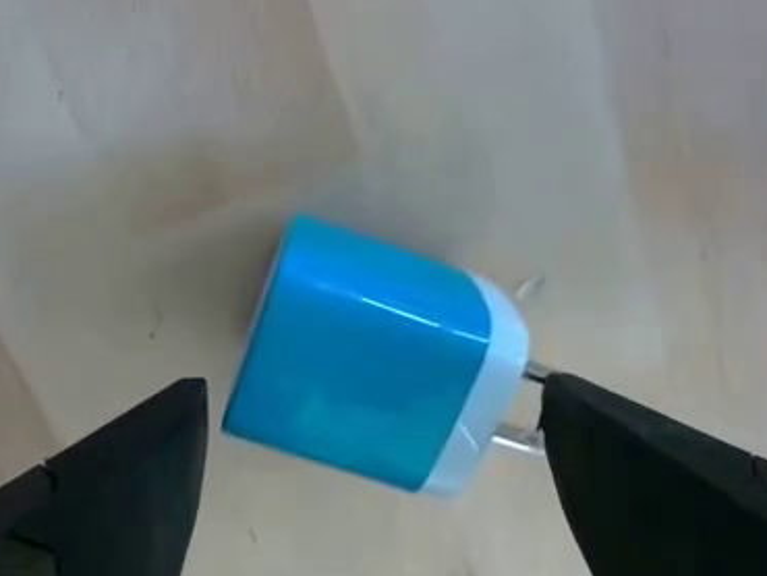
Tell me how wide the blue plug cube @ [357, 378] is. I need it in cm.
approximately 4.2 centimetres
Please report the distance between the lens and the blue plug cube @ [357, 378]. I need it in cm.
approximately 10.1 centimetres
